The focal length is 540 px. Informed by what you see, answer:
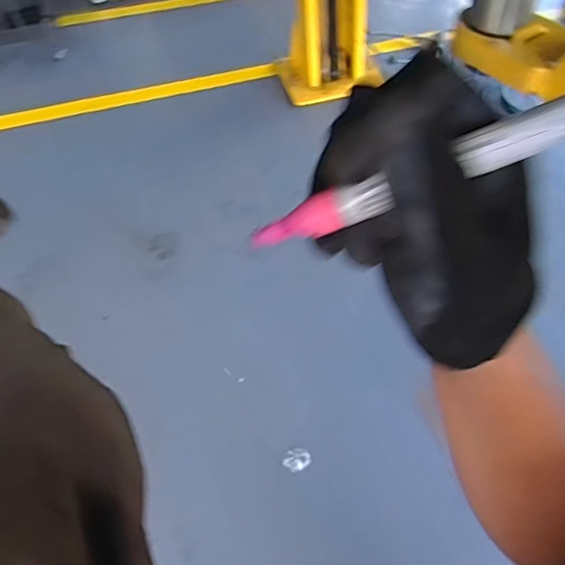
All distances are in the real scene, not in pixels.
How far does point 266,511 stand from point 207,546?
154mm

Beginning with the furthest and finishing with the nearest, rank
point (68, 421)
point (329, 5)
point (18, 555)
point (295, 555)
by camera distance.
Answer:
point (329, 5), point (295, 555), point (68, 421), point (18, 555)

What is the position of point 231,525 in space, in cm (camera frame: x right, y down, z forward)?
(-11.1, 58.9, 142.7)

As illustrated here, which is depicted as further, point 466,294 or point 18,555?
point 466,294

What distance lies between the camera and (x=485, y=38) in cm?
43.1

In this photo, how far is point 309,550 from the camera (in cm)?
135.4

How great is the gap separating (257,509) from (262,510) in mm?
13

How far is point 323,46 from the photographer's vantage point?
7.481 ft

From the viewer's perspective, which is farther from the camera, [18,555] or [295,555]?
[295,555]

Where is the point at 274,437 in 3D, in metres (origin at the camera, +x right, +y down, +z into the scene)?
(-0.006, 0.414, 1.534)

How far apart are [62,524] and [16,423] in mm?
22

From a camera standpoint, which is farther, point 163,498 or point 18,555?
point 163,498

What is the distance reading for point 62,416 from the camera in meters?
0.13

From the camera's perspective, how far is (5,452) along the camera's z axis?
112 millimetres

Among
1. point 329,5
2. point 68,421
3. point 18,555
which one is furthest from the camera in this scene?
point 329,5

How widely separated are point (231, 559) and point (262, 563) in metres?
0.08

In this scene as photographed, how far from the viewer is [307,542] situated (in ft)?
4.50

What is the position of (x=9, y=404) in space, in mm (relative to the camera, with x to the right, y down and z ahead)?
(-52, 23, 118)

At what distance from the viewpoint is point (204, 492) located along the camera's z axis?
1463 millimetres

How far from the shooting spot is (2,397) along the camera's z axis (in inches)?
4.60

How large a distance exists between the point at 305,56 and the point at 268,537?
187.5cm

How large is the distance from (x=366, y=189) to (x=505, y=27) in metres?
0.36

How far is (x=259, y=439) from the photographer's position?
5.037ft
